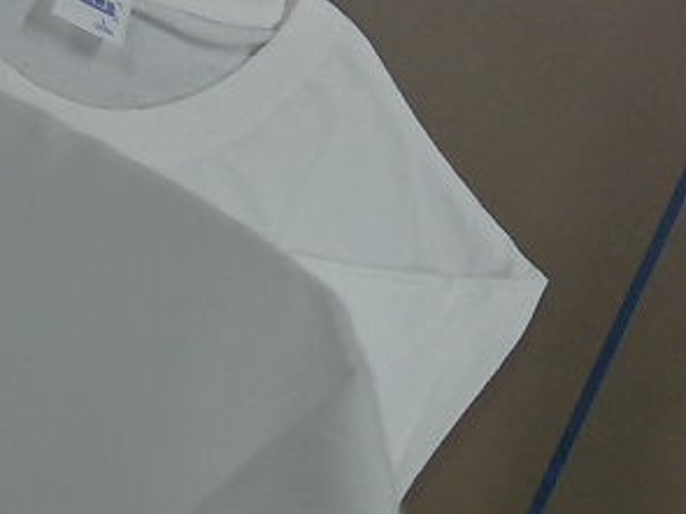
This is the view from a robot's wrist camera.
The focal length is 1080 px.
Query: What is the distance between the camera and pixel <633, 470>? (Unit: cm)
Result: 63.4 centimetres.
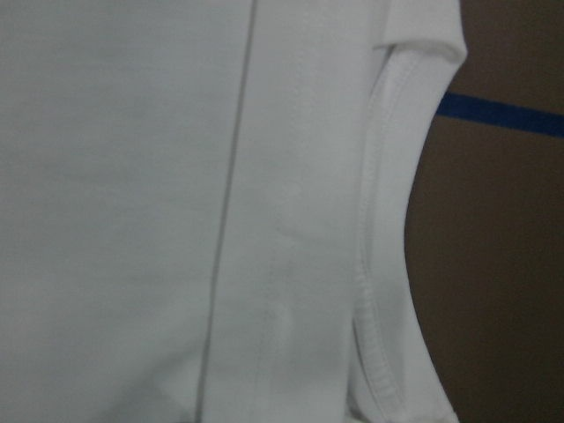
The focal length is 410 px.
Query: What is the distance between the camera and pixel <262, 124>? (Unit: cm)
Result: 14.0 centimetres.
